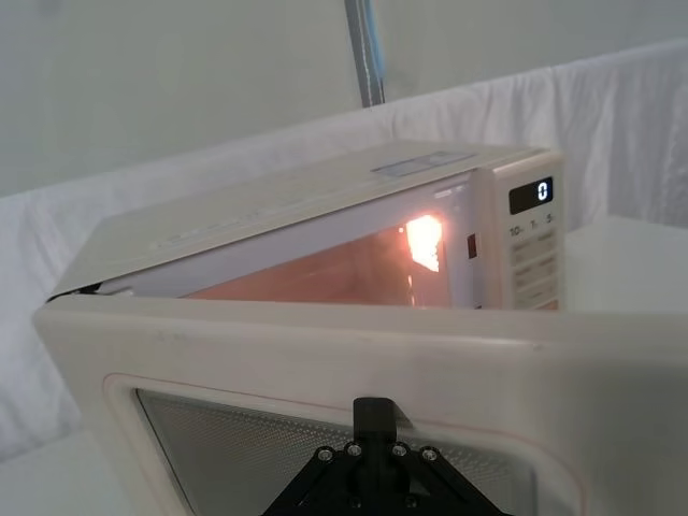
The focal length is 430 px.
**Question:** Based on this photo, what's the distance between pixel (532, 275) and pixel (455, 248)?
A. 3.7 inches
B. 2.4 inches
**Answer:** A. 3.7 inches

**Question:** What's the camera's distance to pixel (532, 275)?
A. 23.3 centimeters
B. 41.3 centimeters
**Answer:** B. 41.3 centimeters

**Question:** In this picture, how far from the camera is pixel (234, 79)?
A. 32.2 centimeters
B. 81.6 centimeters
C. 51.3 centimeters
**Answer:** B. 81.6 centimeters

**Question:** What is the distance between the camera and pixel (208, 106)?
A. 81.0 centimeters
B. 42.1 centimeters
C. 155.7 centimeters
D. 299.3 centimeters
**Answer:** A. 81.0 centimeters

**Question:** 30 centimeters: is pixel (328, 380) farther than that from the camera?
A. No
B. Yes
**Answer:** A. No

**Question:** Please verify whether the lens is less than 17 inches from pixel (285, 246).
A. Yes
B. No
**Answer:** A. Yes

